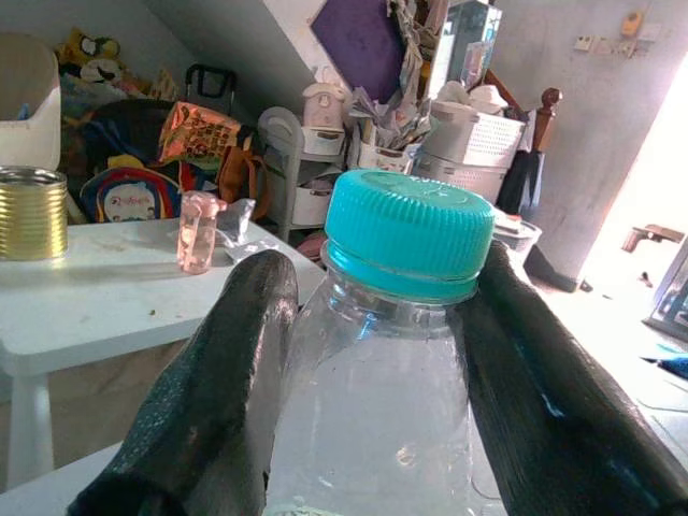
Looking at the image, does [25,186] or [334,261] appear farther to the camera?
[25,186]

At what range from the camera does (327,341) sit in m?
0.088

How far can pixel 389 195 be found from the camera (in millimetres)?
71

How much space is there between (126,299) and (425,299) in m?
0.917

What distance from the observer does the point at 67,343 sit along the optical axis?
28.69 inches

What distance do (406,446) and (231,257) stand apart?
1.054 m

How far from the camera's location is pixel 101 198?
130.5 cm

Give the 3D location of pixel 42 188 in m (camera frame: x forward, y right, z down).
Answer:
(0.911, -0.628, -0.128)

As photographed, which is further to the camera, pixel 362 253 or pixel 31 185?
pixel 31 185

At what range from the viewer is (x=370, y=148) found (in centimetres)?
150.4

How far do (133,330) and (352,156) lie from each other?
1021 mm

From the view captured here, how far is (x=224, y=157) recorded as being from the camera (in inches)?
57.59

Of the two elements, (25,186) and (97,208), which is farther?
(97,208)

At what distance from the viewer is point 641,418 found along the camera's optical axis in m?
0.062

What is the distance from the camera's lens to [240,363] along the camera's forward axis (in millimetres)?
65

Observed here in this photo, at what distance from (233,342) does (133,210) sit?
4.657ft

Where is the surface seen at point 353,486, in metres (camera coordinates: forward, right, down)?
(0.095, 0.002, 0.051)

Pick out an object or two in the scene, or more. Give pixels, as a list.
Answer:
- teal-capped water bottle [393, 355]
